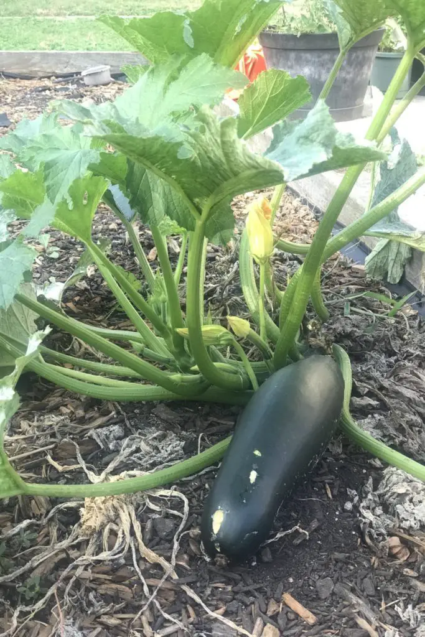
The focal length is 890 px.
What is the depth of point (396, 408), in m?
1.460
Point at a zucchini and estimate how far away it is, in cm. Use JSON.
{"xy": [271, 455], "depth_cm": 127.6}
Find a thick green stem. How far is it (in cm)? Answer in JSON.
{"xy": [330, 223], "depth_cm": 126.9}
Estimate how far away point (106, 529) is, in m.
1.327
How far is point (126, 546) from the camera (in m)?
1.312
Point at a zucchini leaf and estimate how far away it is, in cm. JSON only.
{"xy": [162, 95], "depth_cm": 120.9}
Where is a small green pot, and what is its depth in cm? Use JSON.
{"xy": [388, 73], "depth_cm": 269.1}
